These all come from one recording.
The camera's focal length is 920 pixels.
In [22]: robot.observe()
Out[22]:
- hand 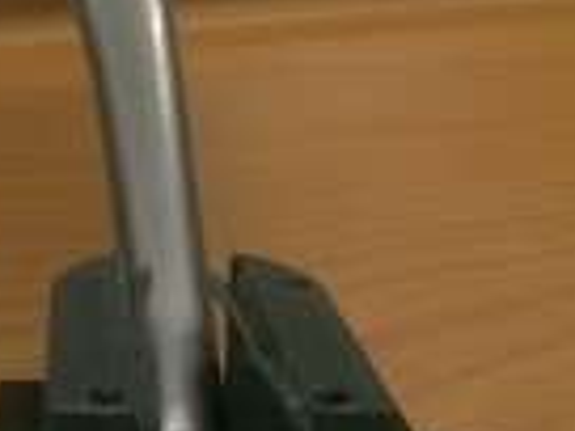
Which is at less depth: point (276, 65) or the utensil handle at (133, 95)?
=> the utensil handle at (133, 95)
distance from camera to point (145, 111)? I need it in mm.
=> 136 mm
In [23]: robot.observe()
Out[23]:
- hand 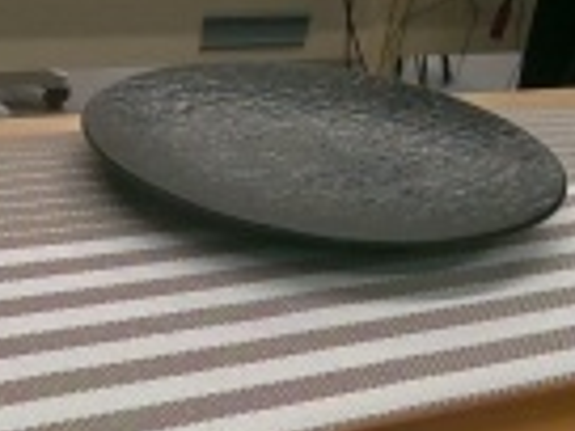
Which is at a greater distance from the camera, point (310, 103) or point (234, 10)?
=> point (234, 10)
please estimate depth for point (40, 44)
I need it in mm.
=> 1485 mm
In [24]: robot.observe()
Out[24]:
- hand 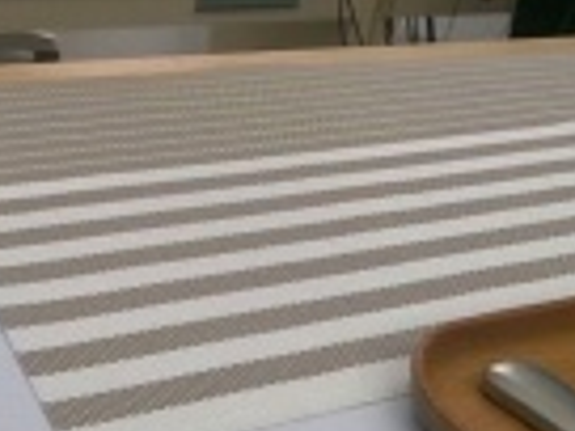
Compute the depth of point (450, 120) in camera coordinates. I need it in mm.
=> 465 mm
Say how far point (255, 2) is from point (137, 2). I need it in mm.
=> 228 mm
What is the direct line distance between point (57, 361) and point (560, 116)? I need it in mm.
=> 327 mm
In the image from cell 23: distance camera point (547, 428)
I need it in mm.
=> 278 mm
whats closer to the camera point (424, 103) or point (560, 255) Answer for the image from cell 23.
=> point (560, 255)
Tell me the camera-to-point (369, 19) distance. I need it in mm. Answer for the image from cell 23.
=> 1773 mm
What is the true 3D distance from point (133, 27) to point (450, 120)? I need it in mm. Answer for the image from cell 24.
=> 1216 mm
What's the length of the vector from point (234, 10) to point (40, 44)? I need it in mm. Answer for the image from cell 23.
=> 347 mm
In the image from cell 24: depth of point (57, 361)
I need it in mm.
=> 240 mm
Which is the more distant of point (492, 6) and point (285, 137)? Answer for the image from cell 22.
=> point (492, 6)
